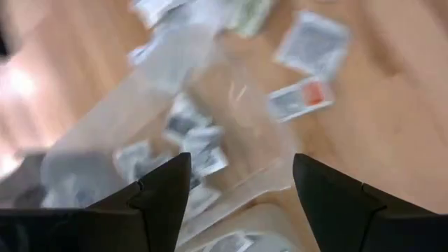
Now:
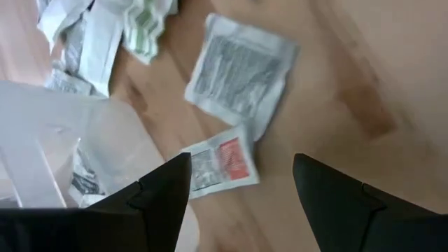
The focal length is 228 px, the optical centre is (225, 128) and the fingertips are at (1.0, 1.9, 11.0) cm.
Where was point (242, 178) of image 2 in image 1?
[321, 103]
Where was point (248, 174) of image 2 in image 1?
[325, 100]
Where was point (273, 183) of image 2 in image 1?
[338, 105]
